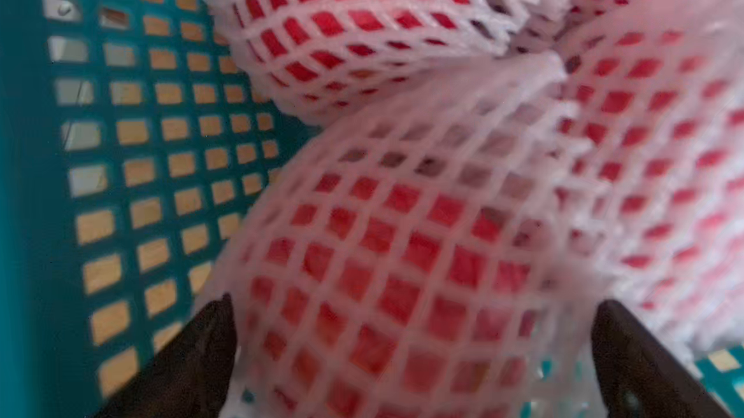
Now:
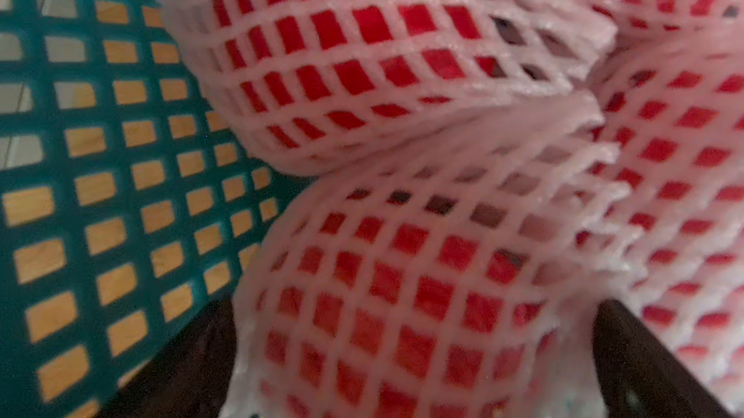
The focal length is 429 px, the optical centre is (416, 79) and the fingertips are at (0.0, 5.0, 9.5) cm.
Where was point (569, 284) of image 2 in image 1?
[551, 253]
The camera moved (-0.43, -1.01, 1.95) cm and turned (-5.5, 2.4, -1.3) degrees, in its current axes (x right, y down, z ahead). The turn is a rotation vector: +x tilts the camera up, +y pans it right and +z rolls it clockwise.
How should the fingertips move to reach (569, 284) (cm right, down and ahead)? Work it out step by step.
Same point in image 1: (551, 253)
Lens distortion: small
Corrected for the turn = (551, 253) rotated by (5.5, -2.4, 1.3) degrees = (524, 208)
Shift in y = 208 - 284 = -76 px
Pixels from centre = 208 - 79 = 129 px
Depth = (focal length * move down - pixels from centre * move ahead) / shift = (429 * (-1.01) - 129 * 1.95) / (-76) = (-433.29 - 251.55) / (-76) = -684.84 / (-76) = 9.0 cm
Right of the camera ~ 3.2 cm
Down from the camera ~ 4.1 cm
From the fingertips = (right, down, depth) - fingertips = (3.2, 4.1, 9.0) - (0.0, 5.0, 9.5) = (3.2, -0.9, -0.5) cm
If I closed now, would that point be between the fingertips? maybe
